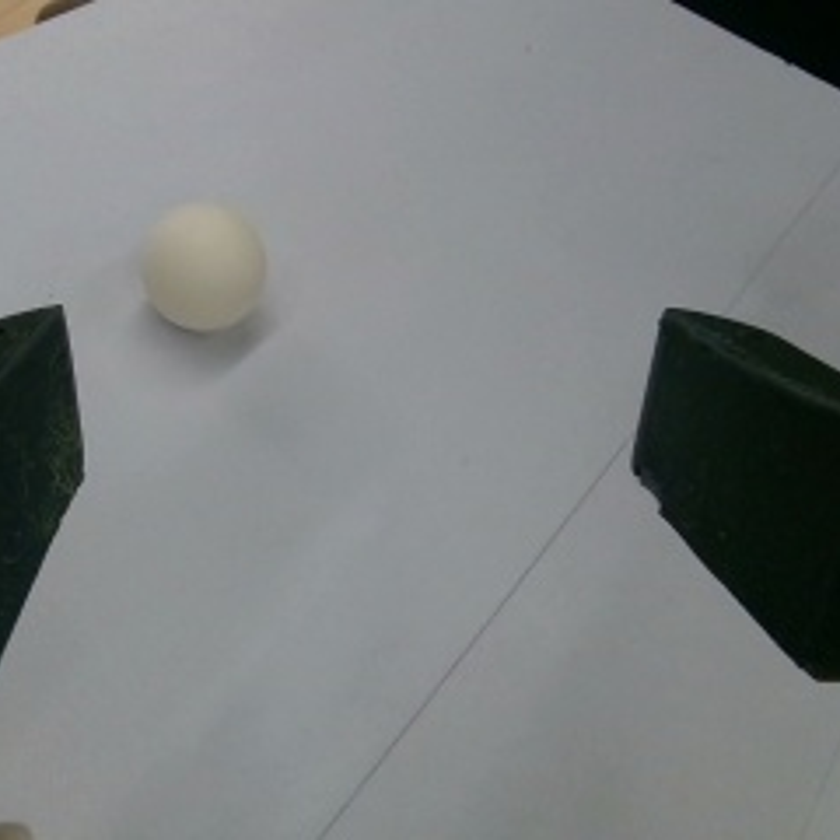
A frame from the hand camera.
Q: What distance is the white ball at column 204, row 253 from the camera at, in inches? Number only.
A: 8.9
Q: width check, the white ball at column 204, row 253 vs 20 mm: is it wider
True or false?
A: True
